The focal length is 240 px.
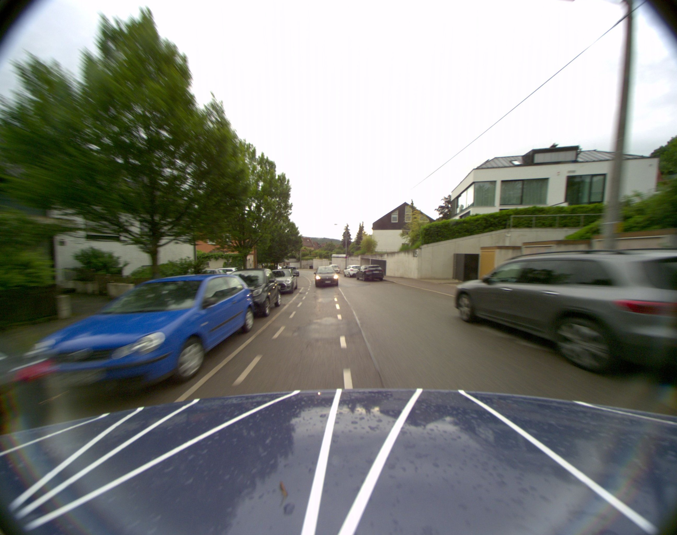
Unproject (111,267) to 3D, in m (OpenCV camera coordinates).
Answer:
(-10.23, -0.14, 10.67)

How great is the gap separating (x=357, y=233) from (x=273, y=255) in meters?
28.6

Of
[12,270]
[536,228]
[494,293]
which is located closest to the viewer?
[494,293]

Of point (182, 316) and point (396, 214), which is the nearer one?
point (182, 316)

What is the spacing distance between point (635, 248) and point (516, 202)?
19.2m

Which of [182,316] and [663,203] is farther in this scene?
[663,203]

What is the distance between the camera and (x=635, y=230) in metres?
12.2

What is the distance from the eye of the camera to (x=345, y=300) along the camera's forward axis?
11138mm

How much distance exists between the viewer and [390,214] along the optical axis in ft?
149

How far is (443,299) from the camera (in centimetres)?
1076

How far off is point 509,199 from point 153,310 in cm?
3021

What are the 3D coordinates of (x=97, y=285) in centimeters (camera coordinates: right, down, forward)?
(-1040, 64, 1021)

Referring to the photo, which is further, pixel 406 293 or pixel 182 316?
pixel 406 293

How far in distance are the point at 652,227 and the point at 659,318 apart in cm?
1528

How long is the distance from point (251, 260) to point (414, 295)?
2575 centimetres

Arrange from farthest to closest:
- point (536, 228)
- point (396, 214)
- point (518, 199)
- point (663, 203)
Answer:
point (396, 214) → point (518, 199) → point (536, 228) → point (663, 203)

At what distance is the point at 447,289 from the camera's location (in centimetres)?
1366

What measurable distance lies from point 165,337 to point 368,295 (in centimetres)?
1045

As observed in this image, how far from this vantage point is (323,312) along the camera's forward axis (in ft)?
28.1

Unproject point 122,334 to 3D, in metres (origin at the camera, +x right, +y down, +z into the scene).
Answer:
(-2.81, 0.83, 3.07)

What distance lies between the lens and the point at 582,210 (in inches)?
673

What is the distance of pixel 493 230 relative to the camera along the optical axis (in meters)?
19.1

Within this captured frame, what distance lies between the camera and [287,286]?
13.4 meters
